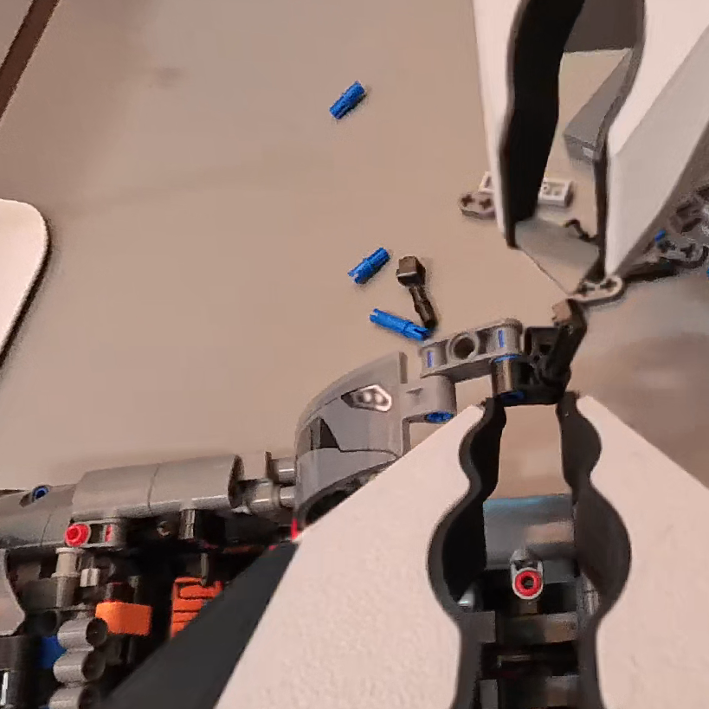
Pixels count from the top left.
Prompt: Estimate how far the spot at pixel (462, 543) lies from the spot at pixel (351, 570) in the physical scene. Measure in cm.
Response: 1.8 cm.

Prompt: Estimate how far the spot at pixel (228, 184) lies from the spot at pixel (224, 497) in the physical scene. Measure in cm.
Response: 16.4 cm.

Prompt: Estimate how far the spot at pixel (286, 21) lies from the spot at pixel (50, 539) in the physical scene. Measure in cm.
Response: 24.1 cm.

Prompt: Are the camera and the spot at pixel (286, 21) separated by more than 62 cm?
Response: Nope.

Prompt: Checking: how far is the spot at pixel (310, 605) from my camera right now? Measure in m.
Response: 0.084 m.

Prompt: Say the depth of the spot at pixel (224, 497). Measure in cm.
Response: 19.7 cm.

